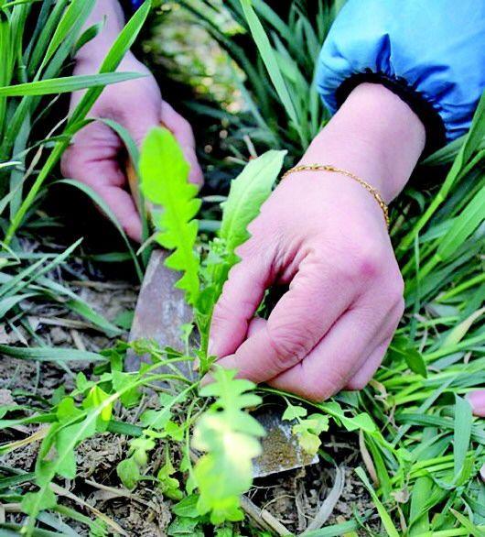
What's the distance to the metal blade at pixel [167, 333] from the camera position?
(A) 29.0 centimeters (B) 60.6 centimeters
B
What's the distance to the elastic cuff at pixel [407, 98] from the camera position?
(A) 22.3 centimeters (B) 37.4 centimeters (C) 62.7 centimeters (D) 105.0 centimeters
C
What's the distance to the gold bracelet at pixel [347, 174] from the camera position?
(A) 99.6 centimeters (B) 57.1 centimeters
B
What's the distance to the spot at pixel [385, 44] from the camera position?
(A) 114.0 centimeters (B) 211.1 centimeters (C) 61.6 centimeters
C
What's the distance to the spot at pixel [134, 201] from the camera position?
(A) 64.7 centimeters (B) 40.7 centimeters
A
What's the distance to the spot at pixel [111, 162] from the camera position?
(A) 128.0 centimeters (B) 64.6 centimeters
B
